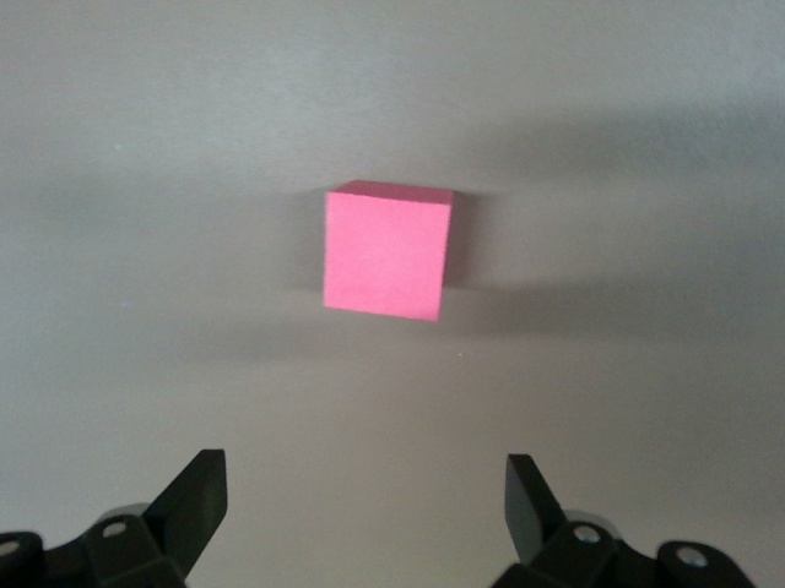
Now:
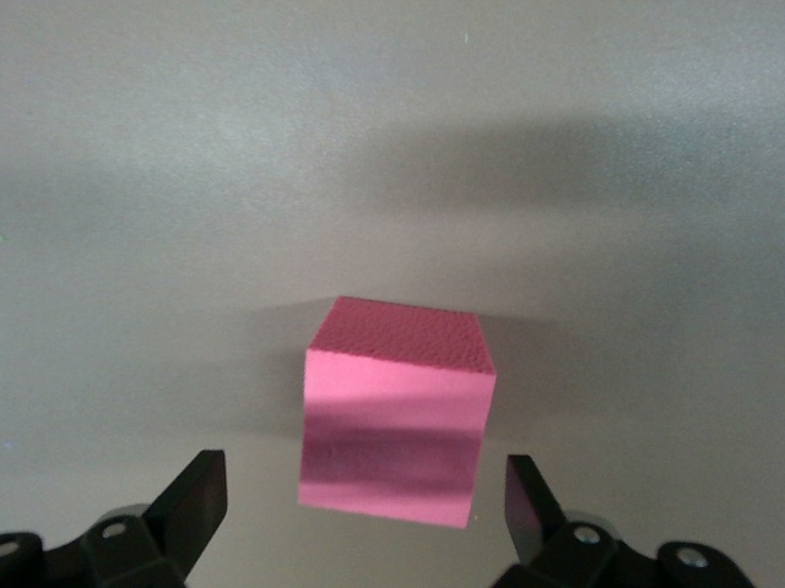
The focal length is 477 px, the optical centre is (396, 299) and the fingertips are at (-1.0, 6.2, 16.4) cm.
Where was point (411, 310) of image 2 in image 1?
[405, 186]
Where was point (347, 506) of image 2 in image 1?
[355, 307]
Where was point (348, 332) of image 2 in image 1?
[357, 189]
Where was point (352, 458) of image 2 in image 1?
[357, 271]
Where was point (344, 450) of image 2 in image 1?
[351, 264]
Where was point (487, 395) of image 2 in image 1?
[445, 218]
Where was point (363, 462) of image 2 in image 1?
[364, 273]
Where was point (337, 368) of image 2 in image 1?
[348, 204]
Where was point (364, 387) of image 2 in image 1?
[366, 217]
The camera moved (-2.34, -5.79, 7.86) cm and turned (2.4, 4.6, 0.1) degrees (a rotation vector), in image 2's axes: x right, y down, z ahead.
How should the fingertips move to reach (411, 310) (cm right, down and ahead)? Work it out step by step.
Same point in image 1: (405, 186)
Lens distortion: small
With the camera's turn undone = (405, 186) rotated by (-2.4, -4.6, -0.1) degrees = (367, 207)
Disparity in y = 207 − 310 = -103 px
Pixels from centre = 207 − 299 = -92 px
Depth = (focal length × move down − pixels from centre × move ahead) ÷ disparity = (477 × (-5.79) − (-92) × 7.86) ÷ (-103) = (-2761.83 − (-723.12)) ÷ (-103) = -2038.71 ÷ (-103) = 19.8 cm
Right of the camera = (x − centre x) × depth ÷ focal length = (411 − 396) × 19.8 ÷ 477 = 0.6 cm
Down from the camera = (y − centre y) × depth ÷ focal length = (310 − 299) × 19.8 ÷ 477 = 0.5 cm
From the fingertips = (right, down, depth) − fingertips = (0.6, 0.5, 19.8) − (-1.0, 6.2, 16.4) = (1.6, -5.7, 3.4) cm
Would the fingertips close on that exact spot? no
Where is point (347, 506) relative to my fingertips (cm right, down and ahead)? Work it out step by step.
Same point in image 1: (355, 307)
Lens distortion: small
With the camera's turn undone = (355, 307) rotated by (-2.4, -4.6, -0.1) degrees = (316, 327)
Disparity in y = 327 − 506 = -179 px
Pixels from centre = 327 − 299 = 28 px
Depth = (focal length × move down − pixels from centre × move ahead) ÷ disparity = (477 × (-5.79) − 28 × 7.86) ÷ (-179) = (-2761.83 − 220.08) ÷ (-179) = -2981.91 ÷ (-179) = 16.7 cm
Right of the camera = (x − centre x) × depth ÷ focal length = (347 − 396) × 16.7 ÷ 477 = -1.7 cm
Down from the camera = (y − centre y) × depth ÷ focal length = (506 − 299) × 16.7 ÷ 477 = 7.2 cm
From the fingertips = (right, down, depth) − fingertips = (-1.7, 7.2, 16.7) − (-1.0, 6.2, 16.4) = (-0.7, 1.0, 0.3) cm
Would the fingertips close on that exact spot? maybe
